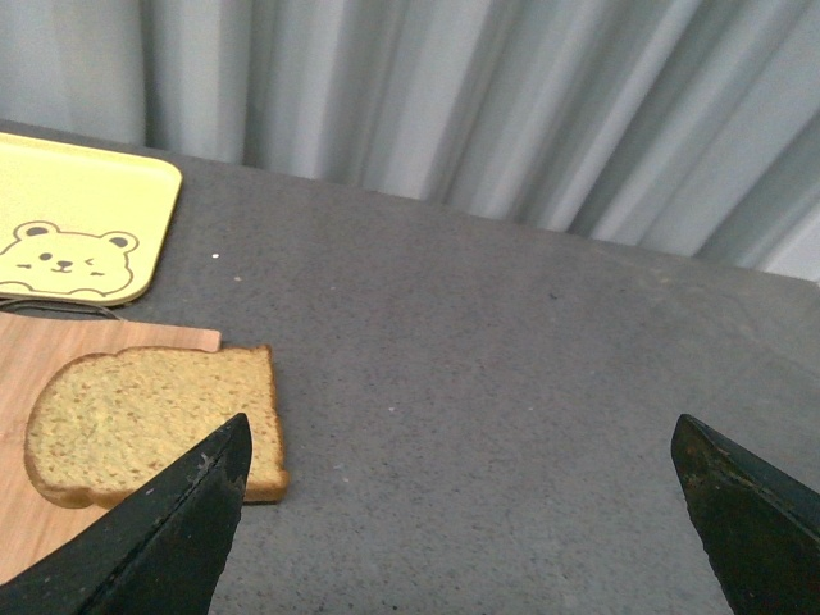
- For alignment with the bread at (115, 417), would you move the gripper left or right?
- left
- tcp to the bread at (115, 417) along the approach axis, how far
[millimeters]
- 164 millimeters
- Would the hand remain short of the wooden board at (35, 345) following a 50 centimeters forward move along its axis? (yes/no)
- no
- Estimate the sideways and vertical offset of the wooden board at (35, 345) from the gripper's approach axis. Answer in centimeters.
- left by 27.2 centimeters, down by 12.7 centimeters
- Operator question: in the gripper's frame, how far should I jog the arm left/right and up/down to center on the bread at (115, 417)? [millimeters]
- left by 192 millimeters, down by 144 millimeters
